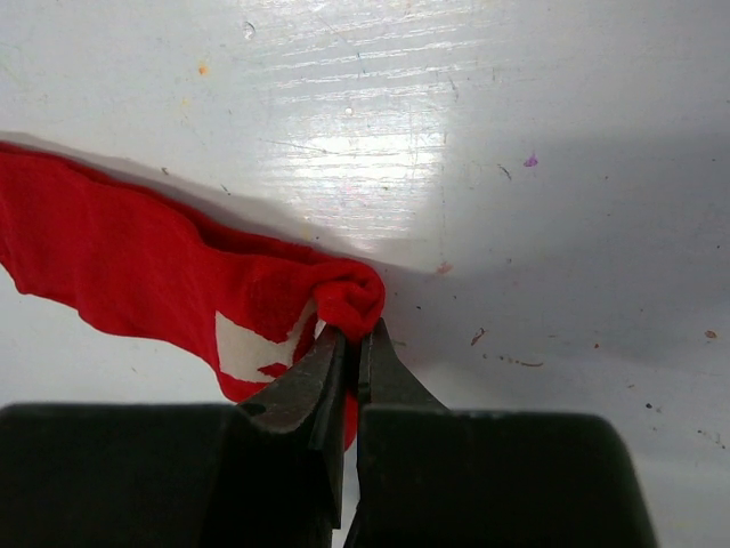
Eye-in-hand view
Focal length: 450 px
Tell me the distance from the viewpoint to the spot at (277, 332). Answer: 0.15 meters.
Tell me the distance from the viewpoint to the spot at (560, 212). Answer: 0.12 meters.
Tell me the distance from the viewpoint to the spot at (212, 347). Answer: 0.18 meters.
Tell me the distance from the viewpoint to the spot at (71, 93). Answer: 0.16 meters.
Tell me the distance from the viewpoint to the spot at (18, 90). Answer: 0.16 meters.
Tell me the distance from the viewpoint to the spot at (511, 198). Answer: 0.12 meters.
